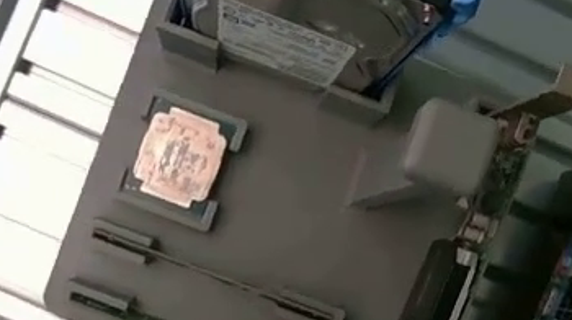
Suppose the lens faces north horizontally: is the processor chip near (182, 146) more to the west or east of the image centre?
west

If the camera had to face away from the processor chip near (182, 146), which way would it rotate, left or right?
right

